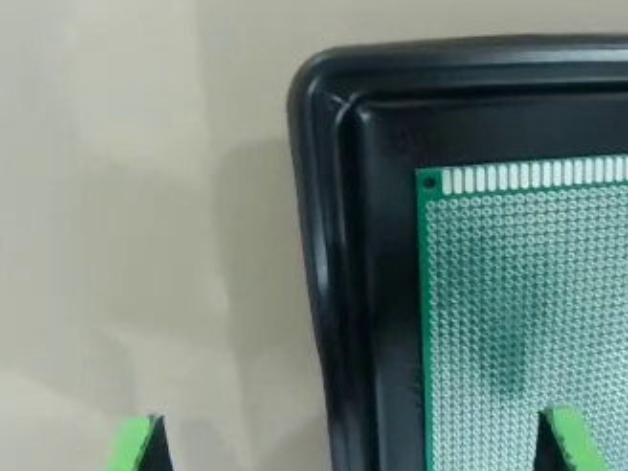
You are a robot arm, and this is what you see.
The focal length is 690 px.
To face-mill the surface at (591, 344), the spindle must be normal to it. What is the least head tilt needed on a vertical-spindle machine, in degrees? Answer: 1
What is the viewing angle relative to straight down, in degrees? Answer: 19
